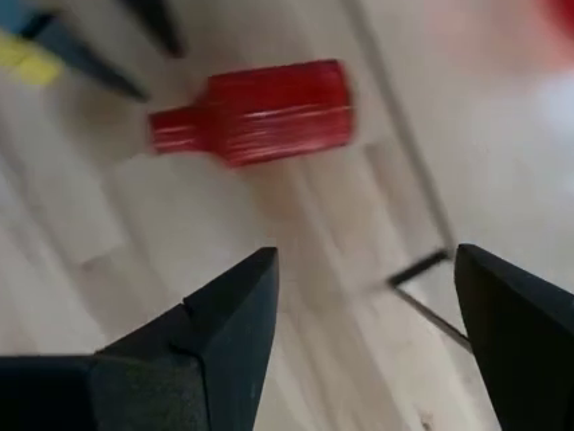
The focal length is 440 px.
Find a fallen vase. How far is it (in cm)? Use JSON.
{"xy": [255, 114], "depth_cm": 25.9}
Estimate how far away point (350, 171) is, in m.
0.336
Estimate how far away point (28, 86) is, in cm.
27.6
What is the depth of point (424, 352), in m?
0.366
